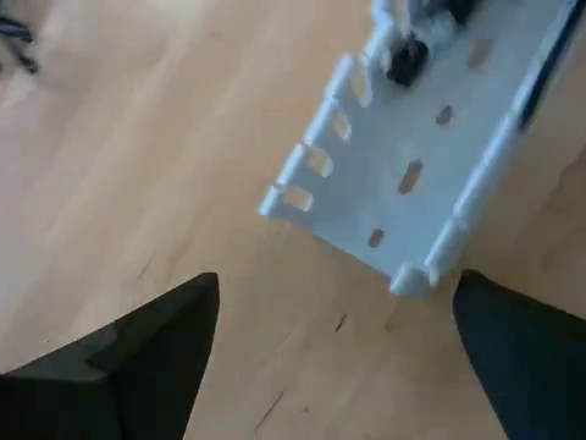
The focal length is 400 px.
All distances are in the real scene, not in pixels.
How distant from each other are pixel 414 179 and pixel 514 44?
56 millimetres

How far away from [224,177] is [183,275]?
4.5cm

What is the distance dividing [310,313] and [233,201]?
5.6cm

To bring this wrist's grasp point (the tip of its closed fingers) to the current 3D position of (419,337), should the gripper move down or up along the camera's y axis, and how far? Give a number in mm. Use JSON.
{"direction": "down", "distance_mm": 20}

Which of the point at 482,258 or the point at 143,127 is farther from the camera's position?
the point at 143,127

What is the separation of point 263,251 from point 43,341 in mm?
124

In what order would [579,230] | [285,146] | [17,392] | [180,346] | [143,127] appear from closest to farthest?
[17,392] → [180,346] → [579,230] → [285,146] → [143,127]

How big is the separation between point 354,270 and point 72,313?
0.449 feet

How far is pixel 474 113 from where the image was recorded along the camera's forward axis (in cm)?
13.5

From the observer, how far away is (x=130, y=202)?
0.183 meters

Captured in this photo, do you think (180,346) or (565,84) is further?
(565,84)

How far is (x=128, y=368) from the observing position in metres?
0.063

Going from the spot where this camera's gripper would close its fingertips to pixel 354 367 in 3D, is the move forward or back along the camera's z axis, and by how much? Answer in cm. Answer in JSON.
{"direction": "forward", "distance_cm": 3.1}

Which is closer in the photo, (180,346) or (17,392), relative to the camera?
(17,392)

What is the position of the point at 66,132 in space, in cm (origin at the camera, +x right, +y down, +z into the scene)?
(-11.7, -4.5, 20.3)

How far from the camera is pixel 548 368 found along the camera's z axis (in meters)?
0.070

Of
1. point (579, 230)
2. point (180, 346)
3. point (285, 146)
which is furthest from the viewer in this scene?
point (285, 146)

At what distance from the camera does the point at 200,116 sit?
17.6 cm

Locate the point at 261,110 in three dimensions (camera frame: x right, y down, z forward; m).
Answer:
(-0.013, -0.046, 0.166)

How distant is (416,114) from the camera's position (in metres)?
0.141

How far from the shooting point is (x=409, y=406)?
133 millimetres

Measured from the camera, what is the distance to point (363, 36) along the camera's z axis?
154 millimetres

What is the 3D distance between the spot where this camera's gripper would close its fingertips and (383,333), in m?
0.041

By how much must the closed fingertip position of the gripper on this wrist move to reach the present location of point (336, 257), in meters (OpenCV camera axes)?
(0.005, -0.006, 0.038)

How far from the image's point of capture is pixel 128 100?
19.1cm

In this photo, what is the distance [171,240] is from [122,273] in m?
0.030

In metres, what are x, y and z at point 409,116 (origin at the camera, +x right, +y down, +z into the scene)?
(0.042, -0.037, 0.142)
